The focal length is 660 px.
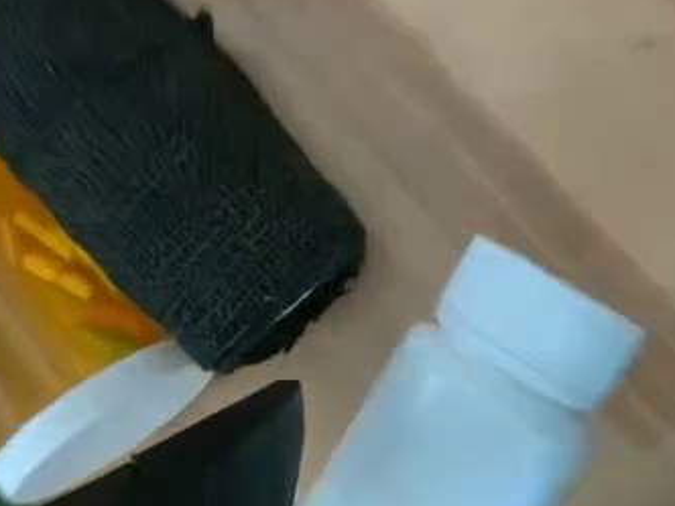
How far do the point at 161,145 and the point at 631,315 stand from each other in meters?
0.094

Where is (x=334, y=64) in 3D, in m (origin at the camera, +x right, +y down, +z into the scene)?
(0.000, -0.039, 0.142)

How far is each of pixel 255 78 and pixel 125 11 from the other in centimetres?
3.6

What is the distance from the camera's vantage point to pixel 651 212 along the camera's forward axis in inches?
4.95

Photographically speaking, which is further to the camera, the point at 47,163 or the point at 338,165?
the point at 338,165

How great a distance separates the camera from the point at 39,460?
0.110 metres

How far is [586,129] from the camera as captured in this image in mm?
129

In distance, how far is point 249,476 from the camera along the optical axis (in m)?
0.083

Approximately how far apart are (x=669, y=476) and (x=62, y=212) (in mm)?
125

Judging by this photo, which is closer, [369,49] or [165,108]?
[165,108]

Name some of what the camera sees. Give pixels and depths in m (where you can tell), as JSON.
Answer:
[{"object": "black roll", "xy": [127, 149], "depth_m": 0.108}, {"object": "small white bottle", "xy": [460, 441]}]

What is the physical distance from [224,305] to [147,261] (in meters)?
0.014

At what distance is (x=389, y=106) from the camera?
0.457ft

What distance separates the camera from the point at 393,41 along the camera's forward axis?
13.8 cm

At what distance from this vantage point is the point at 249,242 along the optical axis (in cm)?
10.8

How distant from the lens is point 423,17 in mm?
136

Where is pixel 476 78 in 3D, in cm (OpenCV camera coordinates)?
(2.9, -3.6, 13.4)
